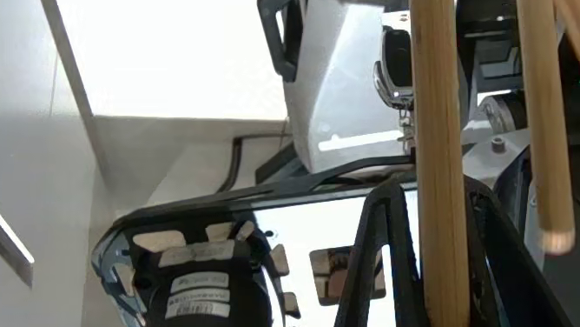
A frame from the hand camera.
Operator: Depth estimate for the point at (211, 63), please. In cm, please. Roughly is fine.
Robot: 105 centimetres
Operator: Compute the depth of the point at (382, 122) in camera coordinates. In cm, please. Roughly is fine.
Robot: 79 centimetres
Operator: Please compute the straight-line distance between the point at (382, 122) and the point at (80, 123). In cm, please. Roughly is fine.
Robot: 51 centimetres
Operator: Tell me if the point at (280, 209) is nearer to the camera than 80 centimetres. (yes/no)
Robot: Yes
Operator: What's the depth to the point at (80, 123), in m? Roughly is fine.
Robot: 1.00 metres
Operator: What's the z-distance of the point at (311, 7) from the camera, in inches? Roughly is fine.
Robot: 25 inches
